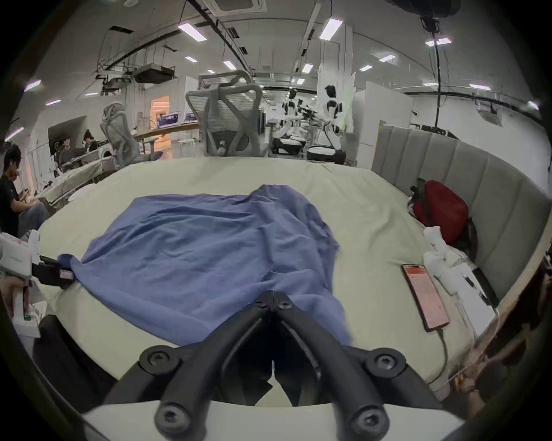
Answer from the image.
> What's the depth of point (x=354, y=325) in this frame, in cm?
About 19.3cm
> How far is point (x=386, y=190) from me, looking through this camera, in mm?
About 674mm
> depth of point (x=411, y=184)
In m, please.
About 0.619m
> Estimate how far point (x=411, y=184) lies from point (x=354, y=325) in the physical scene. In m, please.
About 0.776m
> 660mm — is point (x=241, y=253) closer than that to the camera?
Yes
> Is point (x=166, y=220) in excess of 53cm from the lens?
No
